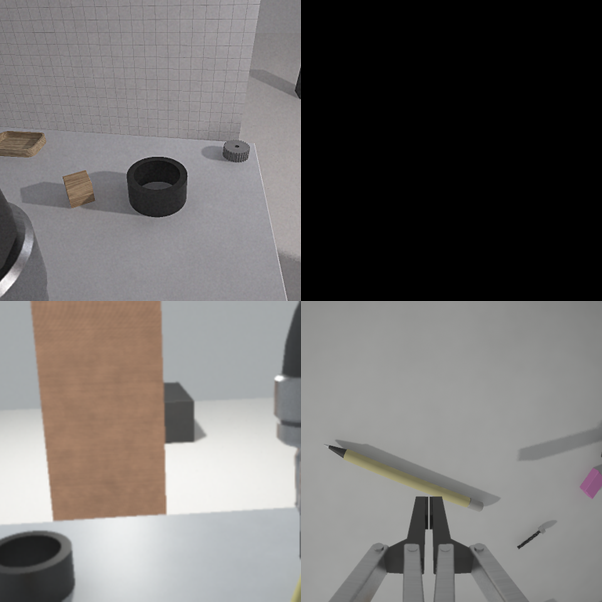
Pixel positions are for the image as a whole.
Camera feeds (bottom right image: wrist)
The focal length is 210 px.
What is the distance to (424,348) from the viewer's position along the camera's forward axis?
15.2 cm

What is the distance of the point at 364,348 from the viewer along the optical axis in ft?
0.473

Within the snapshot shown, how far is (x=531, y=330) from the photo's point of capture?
15.9 centimetres

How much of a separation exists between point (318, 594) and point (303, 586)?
24 mm

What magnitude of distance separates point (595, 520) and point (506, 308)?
0.269 metres

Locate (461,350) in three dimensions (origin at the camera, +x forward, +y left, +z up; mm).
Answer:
(156, -9, 80)

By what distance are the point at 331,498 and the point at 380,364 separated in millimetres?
126

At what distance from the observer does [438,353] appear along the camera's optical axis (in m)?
0.154

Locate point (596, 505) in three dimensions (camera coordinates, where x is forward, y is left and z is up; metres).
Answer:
(0.225, -0.186, -0.067)

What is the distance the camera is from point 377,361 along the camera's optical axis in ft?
0.488

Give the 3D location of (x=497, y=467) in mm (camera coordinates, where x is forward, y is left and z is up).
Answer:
(187, -41, -14)

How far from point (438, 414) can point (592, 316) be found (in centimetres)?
19.8

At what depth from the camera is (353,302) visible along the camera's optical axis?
131mm

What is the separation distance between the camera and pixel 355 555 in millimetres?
193

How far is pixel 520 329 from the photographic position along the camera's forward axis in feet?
0.517

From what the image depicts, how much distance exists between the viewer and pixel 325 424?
15.5 cm
